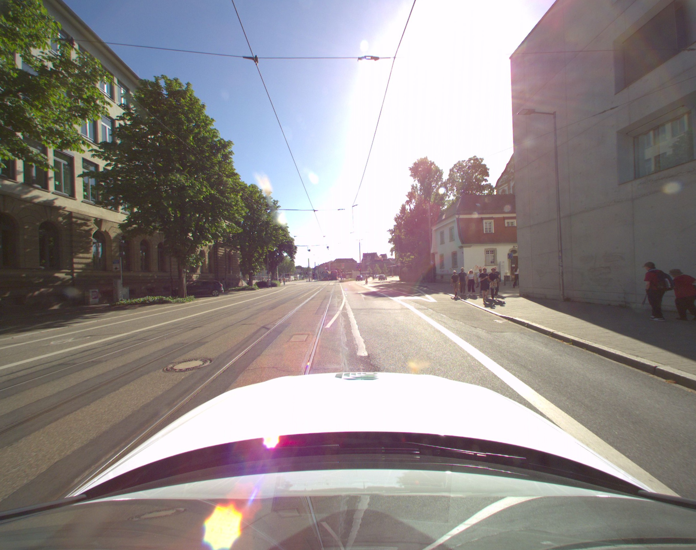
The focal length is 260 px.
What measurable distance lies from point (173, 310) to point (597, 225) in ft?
67.7

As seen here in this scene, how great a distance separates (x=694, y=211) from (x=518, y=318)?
18.2ft

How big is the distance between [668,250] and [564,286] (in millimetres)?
3951

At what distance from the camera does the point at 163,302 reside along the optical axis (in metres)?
18.5

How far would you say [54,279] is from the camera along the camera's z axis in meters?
16.1

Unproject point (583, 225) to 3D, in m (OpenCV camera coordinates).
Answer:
(9.67, -1.99, 10.89)

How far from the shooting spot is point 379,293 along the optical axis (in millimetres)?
20839

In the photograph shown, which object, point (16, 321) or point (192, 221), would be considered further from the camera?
point (192, 221)

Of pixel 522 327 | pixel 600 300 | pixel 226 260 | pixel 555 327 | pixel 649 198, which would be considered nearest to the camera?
pixel 555 327

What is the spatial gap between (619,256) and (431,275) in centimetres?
2857

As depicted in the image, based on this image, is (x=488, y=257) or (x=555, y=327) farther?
(x=488, y=257)

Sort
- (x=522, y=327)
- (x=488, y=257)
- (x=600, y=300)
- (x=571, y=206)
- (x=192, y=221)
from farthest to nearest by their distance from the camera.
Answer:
(x=488, y=257) > (x=192, y=221) > (x=571, y=206) > (x=600, y=300) > (x=522, y=327)

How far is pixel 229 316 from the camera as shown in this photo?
1088 cm

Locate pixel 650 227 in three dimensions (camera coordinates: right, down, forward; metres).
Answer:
(9.81, -1.50, 8.59)

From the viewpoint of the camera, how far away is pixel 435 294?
62.2ft

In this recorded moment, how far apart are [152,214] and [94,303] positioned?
7243 millimetres

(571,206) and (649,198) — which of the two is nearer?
(649,198)

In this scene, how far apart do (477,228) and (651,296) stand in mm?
24100

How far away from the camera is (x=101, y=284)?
62.7 feet

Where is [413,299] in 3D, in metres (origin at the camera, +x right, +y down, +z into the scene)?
(3.62, 1.56, 15.59)

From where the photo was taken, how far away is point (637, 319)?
7262mm

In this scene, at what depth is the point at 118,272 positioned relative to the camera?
68.5 ft

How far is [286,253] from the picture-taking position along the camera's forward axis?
163 feet
